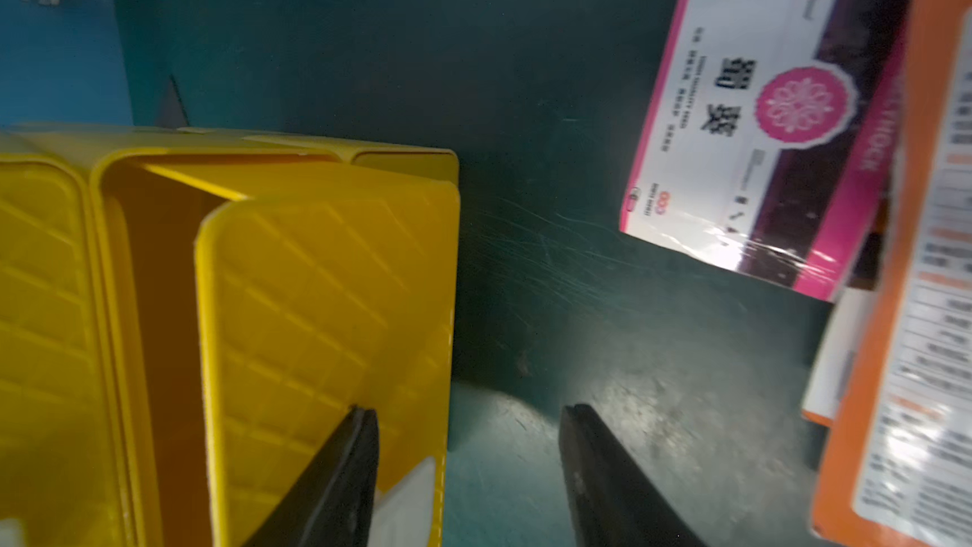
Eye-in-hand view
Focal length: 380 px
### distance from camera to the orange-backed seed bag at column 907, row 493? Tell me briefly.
12 cm or so.

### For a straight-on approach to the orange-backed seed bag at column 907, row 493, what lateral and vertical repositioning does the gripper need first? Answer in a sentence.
Translate 13 cm to the right and 3 cm down.

